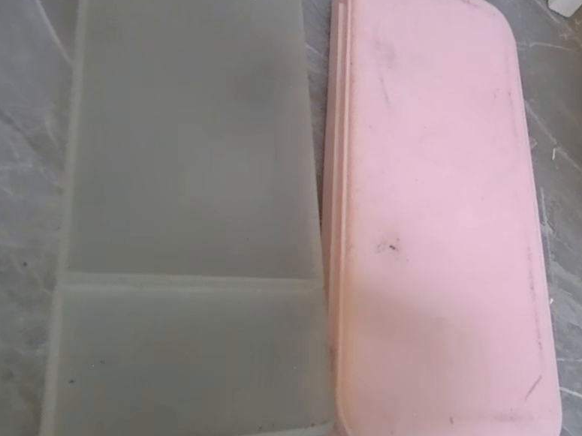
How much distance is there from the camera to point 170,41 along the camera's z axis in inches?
7.24

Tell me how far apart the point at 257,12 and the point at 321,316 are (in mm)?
108

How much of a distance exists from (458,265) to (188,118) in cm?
10.0

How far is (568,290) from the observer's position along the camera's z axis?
0.732 feet

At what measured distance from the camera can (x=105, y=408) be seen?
133 mm

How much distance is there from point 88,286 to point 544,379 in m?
0.147

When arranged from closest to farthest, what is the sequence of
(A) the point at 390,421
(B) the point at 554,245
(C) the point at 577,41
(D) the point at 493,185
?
(A) the point at 390,421 → (D) the point at 493,185 → (B) the point at 554,245 → (C) the point at 577,41

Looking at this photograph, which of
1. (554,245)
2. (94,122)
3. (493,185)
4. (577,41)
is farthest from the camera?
(577,41)

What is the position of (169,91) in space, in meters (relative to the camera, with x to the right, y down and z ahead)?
(-0.035, -0.036, 0.177)

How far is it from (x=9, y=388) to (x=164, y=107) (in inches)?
3.35

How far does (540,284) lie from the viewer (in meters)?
0.182

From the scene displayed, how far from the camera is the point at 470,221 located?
0.603ft

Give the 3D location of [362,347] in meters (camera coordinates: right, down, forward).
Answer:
(0.022, 0.038, 0.153)

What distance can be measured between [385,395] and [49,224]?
0.367 ft

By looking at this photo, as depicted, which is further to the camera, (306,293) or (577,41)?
(577,41)

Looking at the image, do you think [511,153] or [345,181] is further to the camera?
[511,153]

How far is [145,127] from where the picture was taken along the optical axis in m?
0.170

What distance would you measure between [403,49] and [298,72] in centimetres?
4.7

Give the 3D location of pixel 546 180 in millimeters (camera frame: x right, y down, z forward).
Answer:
(136, -20, 249)

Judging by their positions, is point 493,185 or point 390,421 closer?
point 390,421

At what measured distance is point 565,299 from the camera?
0.220 meters

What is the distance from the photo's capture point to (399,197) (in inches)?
7.03

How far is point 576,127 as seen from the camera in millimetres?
273
